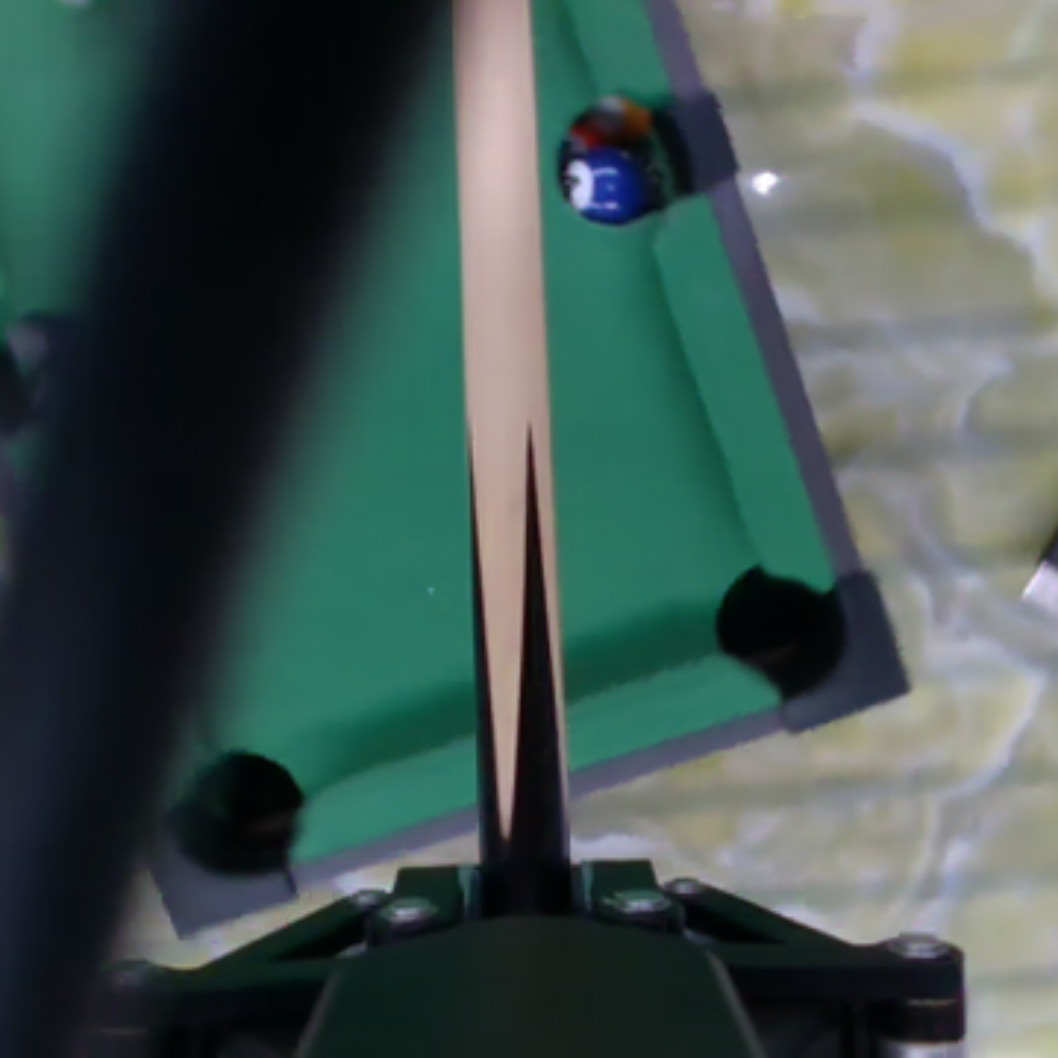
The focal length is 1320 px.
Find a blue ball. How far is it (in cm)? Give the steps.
Pixel: (603, 177)
Edges: (565, 186), (650, 186)
Apparent size = 650 − 565 = 85 px
True size ≈ 2.6 cm
Depth = focal length × true size ÷ apparent size = 1320 × 2.6 ÷ 85 = 40.4 cm
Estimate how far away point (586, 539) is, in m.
0.410
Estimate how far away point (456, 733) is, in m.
0.420
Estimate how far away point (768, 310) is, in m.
0.381
